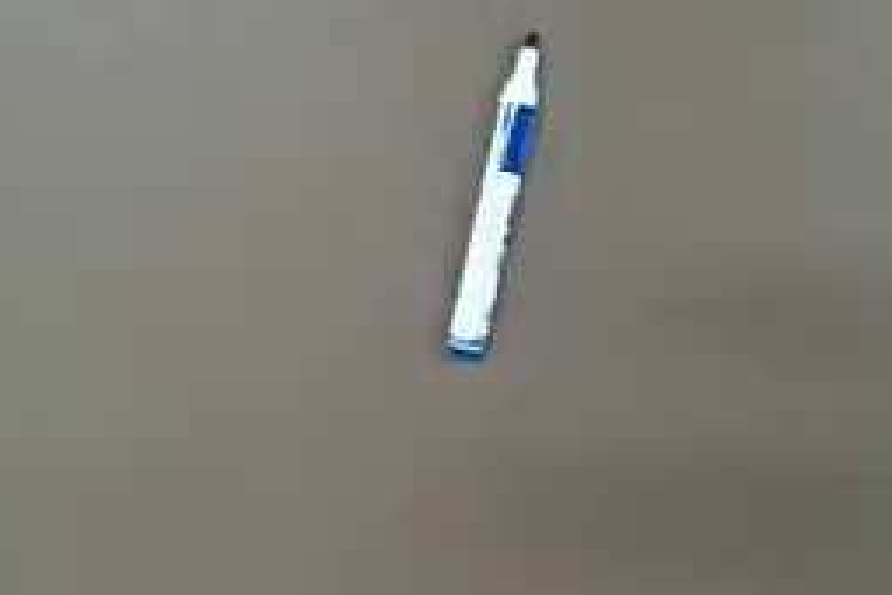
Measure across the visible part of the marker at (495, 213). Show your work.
Actual size: about 13.7 cm
Endpoints: (463, 360), (535, 32)
Apparent size = sqrt((535 - 463)^2 + (360 - 32)^2) = 336 px
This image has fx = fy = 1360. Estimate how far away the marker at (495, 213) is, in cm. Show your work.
Distance = focal length * actual size / apparent size = 1360 * 13.7 / 336 = 55.5 cm
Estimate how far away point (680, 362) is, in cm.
57.3
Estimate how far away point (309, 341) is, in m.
0.568
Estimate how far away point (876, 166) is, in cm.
56.5
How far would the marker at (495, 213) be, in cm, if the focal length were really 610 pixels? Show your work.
Distance = focal length * actual size / apparent size = 610 * 13.7 / 336 = 24.9 cm
